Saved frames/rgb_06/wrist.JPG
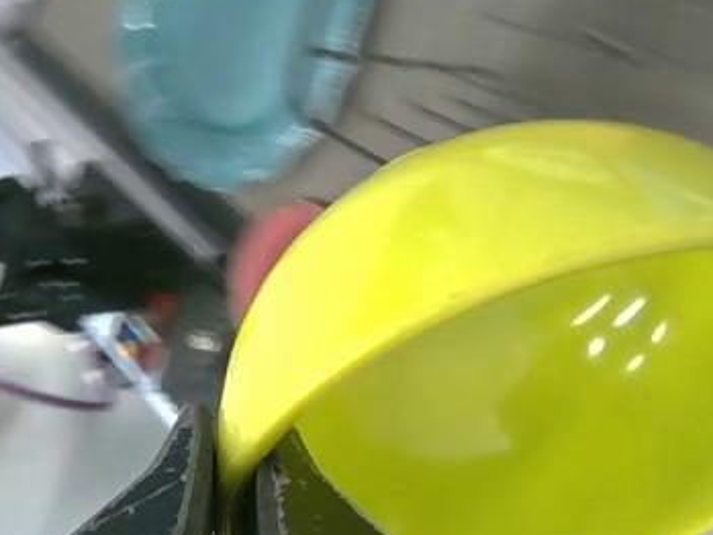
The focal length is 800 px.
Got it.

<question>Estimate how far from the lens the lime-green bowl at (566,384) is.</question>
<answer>183 mm</answer>
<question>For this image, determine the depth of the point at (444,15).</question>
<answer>423 mm</answer>
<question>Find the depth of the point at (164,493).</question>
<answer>95 mm</answer>
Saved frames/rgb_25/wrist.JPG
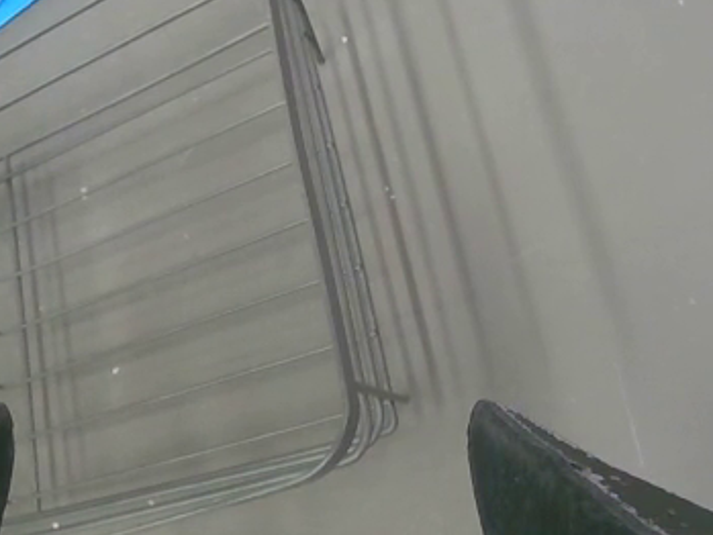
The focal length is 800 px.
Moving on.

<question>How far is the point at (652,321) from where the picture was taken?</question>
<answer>325 mm</answer>
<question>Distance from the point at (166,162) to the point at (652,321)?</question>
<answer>252 mm</answer>
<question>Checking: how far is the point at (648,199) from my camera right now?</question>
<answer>337 mm</answer>
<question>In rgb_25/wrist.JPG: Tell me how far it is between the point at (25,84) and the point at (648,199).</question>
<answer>361 mm</answer>
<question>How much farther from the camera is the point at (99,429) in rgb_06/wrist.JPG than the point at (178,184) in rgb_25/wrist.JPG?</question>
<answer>202 mm</answer>
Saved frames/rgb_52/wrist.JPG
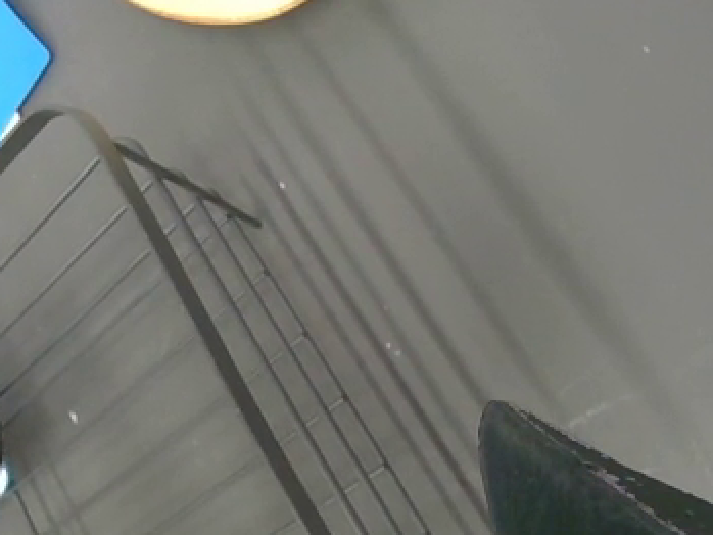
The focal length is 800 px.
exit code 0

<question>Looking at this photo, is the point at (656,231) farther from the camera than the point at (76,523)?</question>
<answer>no</answer>
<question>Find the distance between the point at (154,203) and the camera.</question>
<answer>380 mm</answer>
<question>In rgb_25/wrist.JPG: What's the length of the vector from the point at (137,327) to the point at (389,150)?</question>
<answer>157 mm</answer>
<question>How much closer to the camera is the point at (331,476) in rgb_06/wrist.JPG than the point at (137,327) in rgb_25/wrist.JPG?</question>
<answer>239 mm</answer>
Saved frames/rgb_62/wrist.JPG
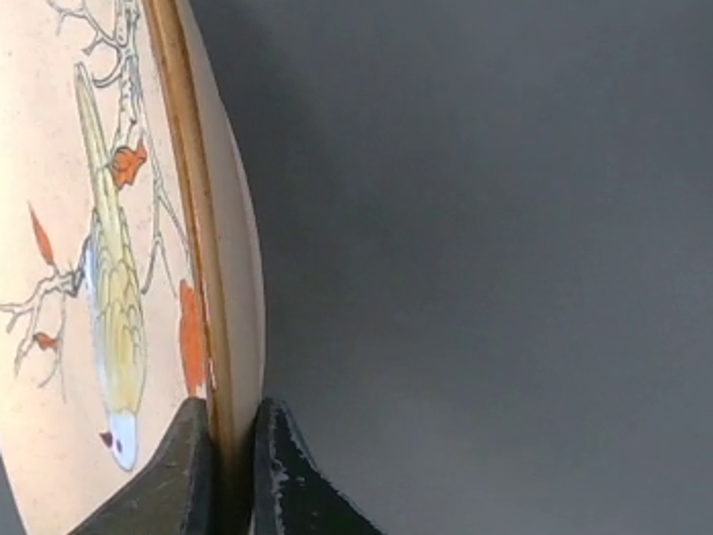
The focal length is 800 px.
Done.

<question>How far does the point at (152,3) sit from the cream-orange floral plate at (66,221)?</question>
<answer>84 mm</answer>
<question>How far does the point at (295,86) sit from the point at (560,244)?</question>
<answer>89 mm</answer>
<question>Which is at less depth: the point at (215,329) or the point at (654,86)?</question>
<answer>the point at (215,329)</answer>
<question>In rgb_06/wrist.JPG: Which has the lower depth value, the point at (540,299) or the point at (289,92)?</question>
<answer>the point at (540,299)</answer>
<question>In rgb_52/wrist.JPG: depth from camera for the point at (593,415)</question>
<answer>295 mm</answer>
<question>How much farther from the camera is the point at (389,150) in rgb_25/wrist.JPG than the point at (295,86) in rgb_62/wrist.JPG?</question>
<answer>143 mm</answer>
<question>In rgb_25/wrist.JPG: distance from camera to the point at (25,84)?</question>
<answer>480 mm</answer>
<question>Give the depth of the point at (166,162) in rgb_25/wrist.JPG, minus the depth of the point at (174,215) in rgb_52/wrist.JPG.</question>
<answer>60 mm</answer>
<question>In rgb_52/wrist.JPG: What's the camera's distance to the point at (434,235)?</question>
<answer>321 mm</answer>
